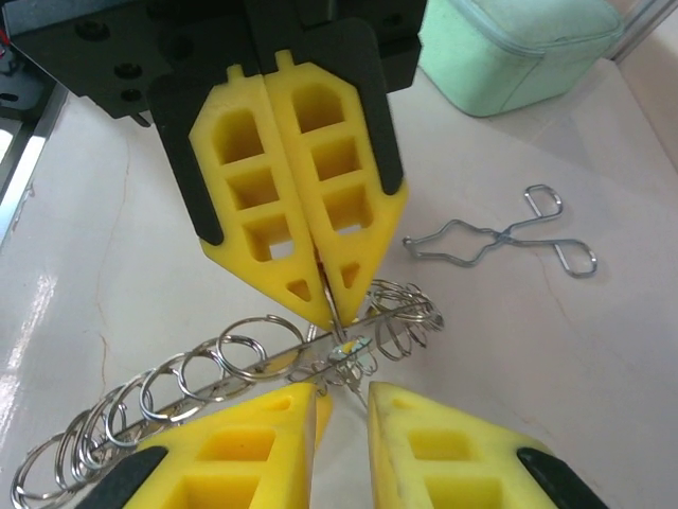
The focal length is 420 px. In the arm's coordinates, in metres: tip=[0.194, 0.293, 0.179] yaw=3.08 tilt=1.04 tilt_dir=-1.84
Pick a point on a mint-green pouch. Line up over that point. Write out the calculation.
Mint-green pouch: at (498, 55)
Going straight down, the gripper lands at: (239, 460)
Offset right in the picture ≈ 0.192 m
Offset up in the picture ≈ 0.354 m
Picture right, in the arm's axes = (cos(yaw), sin(yaw)) = (cos(3.08), sin(3.08)) = (-0.998, 0.062)
Picture up, in the arm's axes = (-sin(yaw), cos(yaw)) = (-0.062, -0.998)
Move = offset right × picture right + offset up × picture up = 0.192 × (-0.998, 0.062) + 0.354 × (-0.062, -0.998) = (-0.214, -0.341) m
New position = tip + move = (0.194, 0.293) + (-0.214, -0.341) = (-0.020, -0.048) m
Length of the move = √((-0.214)² + (-0.341)²) = 0.403 m
Lined up before the move (within 0.02 m)? 0.403 ≥ 0.02, so no
